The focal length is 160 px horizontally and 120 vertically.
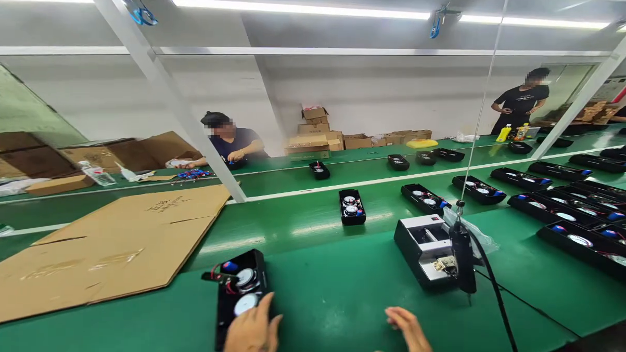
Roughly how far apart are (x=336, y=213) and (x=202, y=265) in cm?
50.6

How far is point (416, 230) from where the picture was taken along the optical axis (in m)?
0.431

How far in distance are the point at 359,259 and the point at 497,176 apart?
3.303 ft

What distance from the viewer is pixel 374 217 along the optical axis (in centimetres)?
68.0

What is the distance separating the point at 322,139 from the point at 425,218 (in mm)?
1279

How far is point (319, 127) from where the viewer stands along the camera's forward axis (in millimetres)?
2786

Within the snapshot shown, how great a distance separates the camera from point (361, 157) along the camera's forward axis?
1298 mm

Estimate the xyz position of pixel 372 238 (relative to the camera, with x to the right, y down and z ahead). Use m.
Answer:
(0.211, 0.297, 0.558)

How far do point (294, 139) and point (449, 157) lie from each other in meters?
1.340

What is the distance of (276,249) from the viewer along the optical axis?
2.036 ft

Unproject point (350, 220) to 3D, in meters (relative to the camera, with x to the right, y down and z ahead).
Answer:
(0.149, 0.228, 0.625)

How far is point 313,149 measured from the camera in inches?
51.79

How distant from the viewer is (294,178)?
121.7cm

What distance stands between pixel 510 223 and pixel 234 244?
3.513 feet

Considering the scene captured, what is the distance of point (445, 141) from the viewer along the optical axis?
4.970 ft

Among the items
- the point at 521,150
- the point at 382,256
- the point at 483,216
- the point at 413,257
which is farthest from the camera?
the point at 521,150

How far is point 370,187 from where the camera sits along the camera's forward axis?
0.838m

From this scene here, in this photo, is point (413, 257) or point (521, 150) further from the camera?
point (521, 150)

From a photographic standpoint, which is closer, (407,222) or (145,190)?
(407,222)

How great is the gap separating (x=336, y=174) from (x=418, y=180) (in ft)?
1.719

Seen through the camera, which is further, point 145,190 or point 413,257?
point 145,190

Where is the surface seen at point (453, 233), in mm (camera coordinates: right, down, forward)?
(298, 163, 297)

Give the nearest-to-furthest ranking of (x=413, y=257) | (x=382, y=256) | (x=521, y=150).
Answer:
(x=413, y=257), (x=382, y=256), (x=521, y=150)
